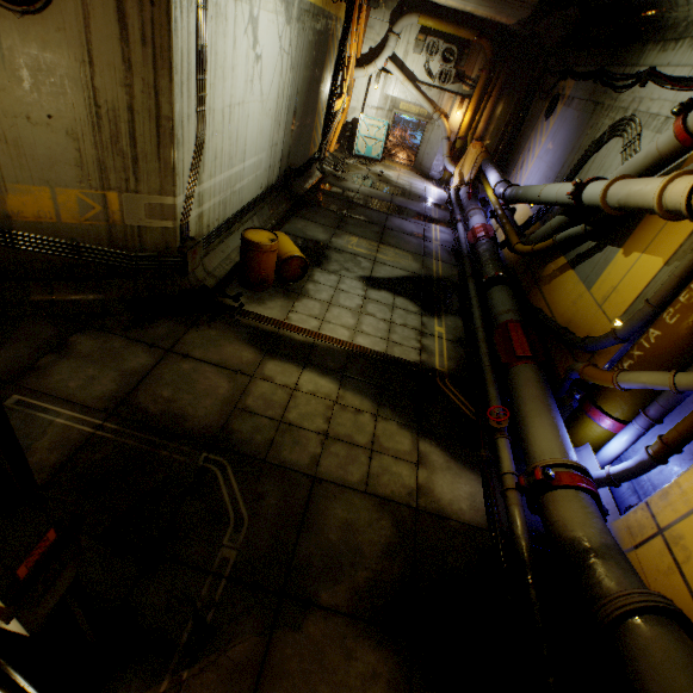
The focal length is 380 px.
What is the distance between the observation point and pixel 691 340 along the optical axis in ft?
17.6

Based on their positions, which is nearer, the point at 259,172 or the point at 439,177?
the point at 259,172

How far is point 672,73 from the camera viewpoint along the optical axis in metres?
7.56

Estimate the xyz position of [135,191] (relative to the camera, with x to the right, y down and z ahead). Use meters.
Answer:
(-3.46, -2.54, 6.19)

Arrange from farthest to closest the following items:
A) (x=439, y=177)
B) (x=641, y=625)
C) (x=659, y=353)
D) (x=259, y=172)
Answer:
1. (x=439, y=177)
2. (x=259, y=172)
3. (x=659, y=353)
4. (x=641, y=625)

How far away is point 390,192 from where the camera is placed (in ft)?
56.9

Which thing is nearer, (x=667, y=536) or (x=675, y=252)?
(x=667, y=536)

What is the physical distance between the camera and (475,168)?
17443mm

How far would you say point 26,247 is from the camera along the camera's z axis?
6.02 meters

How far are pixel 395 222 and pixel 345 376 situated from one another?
9.15m

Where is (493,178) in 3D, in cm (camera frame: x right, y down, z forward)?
(536, -614, 1389)

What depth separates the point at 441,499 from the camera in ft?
18.6

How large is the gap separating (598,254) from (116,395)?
31.4 ft

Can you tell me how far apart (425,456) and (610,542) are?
8.27ft

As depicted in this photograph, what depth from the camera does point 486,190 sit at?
14.9 meters

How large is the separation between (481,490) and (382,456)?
161 cm

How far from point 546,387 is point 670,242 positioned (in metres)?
3.07

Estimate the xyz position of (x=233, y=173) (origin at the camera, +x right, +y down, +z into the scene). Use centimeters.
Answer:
(-254, -387, 847)

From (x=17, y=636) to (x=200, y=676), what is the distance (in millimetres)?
2188

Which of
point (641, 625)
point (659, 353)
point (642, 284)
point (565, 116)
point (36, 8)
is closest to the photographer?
point (641, 625)

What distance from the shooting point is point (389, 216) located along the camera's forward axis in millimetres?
14778

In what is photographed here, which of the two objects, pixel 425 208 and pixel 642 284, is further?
pixel 425 208

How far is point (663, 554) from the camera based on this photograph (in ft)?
16.1
